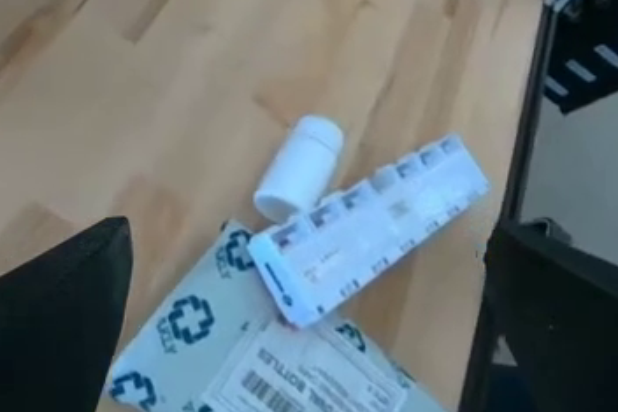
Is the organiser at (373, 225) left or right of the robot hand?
right

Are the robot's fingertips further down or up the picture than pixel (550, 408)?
up

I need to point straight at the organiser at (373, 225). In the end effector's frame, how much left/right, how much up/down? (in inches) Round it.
2 inches right and 4 inches down

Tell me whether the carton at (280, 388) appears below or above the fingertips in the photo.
below

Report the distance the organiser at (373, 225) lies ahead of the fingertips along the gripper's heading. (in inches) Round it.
9 inches

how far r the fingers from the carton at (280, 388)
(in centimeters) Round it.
23 centimeters

